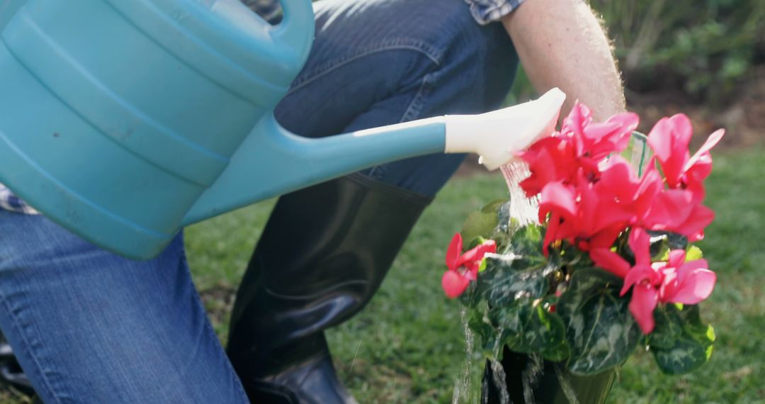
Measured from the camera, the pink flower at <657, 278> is 1.088 m away.
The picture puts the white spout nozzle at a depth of 1.182 m.
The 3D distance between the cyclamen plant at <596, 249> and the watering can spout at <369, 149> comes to 0.218 m.
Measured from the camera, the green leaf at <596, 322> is 1.116 m away.
